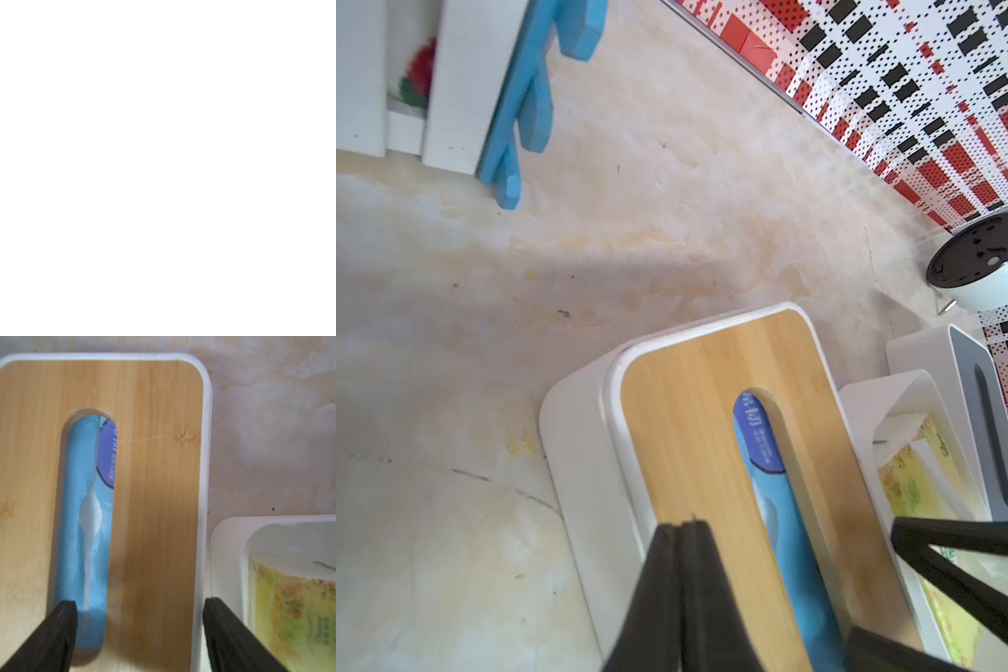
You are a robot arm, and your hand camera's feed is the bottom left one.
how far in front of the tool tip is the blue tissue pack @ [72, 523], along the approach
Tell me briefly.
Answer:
I'd say 33 mm.
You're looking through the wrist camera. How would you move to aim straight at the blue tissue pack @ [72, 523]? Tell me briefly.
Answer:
I'd say 36 mm left and 25 mm up.
